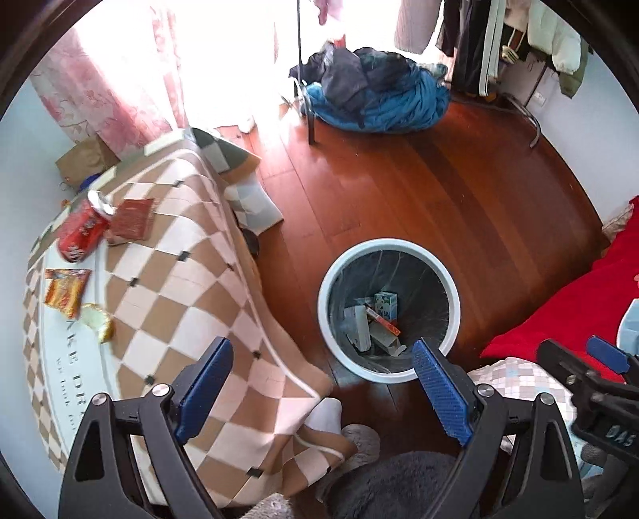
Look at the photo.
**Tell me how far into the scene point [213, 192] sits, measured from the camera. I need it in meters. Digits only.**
0.36

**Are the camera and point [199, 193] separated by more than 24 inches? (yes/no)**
No.

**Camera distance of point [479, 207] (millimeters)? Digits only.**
742

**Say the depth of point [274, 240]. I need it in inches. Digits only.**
28

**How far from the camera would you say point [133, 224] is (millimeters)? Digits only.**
243

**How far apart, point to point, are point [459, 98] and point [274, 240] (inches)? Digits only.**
47

